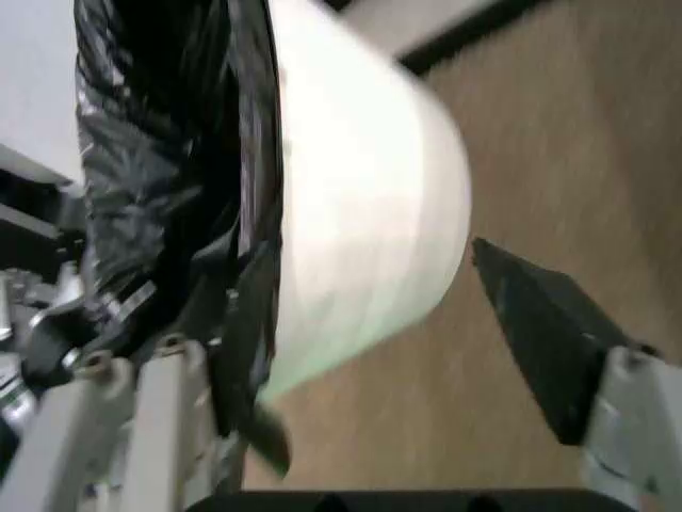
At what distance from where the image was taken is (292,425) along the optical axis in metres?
0.603

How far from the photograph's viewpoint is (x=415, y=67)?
584 mm
